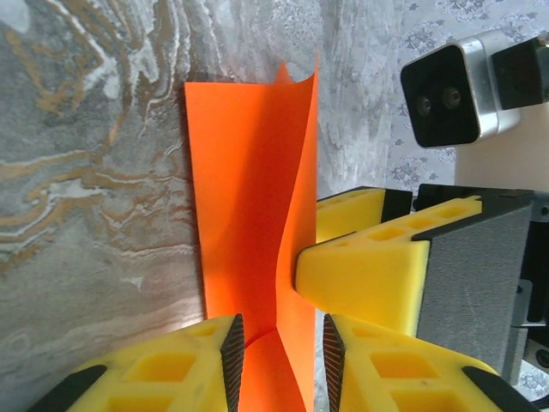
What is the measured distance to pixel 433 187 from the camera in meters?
0.161

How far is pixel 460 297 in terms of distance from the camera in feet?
0.315

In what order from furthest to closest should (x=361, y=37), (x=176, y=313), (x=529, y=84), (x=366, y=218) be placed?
(x=361, y=37) > (x=366, y=218) > (x=529, y=84) > (x=176, y=313)

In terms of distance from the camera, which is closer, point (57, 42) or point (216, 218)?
point (57, 42)

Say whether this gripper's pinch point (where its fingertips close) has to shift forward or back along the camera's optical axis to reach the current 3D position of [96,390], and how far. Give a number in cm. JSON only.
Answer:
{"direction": "back", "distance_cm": 3.7}

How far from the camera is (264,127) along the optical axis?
0.372 feet

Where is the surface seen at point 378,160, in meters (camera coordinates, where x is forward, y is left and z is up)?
(0.469, -0.140, 0.064)

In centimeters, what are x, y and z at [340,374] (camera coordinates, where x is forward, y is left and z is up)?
(7.2, -1.3, -3.6)

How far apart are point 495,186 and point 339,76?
0.124m

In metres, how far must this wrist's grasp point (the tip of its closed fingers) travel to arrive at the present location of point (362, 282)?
0.027

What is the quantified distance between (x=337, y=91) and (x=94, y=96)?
0.187 metres

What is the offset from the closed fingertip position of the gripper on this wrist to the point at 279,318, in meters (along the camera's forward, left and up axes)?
(0.018, 0.001, -0.002)

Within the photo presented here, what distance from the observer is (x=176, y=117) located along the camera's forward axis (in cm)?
8.5

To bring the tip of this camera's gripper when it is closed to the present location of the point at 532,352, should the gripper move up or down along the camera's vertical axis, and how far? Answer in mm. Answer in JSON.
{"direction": "down", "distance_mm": 18}

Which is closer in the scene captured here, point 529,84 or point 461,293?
point 461,293

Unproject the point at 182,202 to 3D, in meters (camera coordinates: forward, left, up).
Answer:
(0.092, 0.026, 0.001)

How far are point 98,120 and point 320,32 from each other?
0.149m

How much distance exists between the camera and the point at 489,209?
103 millimetres

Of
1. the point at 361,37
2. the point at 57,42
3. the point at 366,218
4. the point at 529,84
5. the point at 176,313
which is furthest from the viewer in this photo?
the point at 361,37

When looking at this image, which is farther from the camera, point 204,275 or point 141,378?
point 204,275

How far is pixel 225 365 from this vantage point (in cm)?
6.9

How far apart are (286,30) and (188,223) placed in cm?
9.4

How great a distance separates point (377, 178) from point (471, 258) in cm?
39.0

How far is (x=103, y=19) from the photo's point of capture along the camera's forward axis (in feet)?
0.208

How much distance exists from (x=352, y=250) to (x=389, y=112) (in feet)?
1.523

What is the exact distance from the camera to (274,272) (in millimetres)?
115

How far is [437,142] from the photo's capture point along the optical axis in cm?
15.8
